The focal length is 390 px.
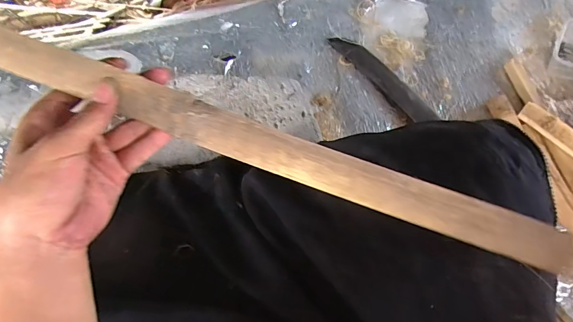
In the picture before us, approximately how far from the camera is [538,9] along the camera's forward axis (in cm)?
59.9

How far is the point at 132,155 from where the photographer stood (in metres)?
0.287

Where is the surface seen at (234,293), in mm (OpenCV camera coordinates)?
(-45, 114, 344)

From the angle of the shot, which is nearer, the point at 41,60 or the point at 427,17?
the point at 41,60

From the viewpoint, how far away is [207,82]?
0.488 m

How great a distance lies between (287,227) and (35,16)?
1.446 meters

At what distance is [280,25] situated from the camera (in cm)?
62.1

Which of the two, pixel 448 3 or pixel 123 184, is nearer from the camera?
pixel 123 184

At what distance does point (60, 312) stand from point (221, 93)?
0.971ft

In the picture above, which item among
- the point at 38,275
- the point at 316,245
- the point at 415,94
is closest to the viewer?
the point at 38,275

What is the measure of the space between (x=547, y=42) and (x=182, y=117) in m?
0.592

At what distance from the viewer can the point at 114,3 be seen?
1284mm

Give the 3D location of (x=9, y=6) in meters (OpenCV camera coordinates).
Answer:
(-0.975, -0.549, 1.336)

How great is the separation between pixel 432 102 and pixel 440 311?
0.361m

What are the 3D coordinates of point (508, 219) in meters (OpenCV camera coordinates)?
(0.152, 0.039, 0.270)

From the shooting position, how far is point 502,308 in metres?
0.280

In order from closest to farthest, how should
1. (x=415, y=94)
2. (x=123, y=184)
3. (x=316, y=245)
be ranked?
1. (x=123, y=184)
2. (x=316, y=245)
3. (x=415, y=94)

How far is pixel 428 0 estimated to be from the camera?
2.022ft

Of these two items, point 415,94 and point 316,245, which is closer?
point 316,245

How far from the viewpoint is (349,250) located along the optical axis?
326mm

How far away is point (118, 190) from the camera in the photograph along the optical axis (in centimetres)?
29.4

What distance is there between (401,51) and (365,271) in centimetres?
39.5

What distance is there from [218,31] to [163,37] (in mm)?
91
